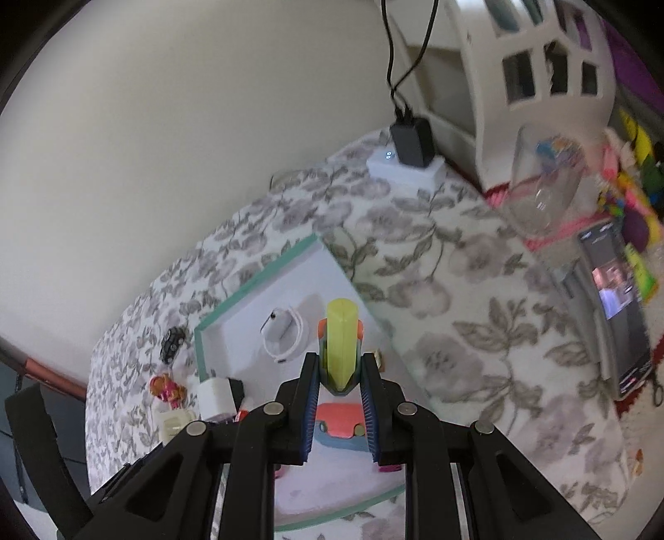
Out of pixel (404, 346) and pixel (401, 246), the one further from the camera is pixel (401, 246).
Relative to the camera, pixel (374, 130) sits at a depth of 460 mm.
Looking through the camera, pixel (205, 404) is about 232 mm away.
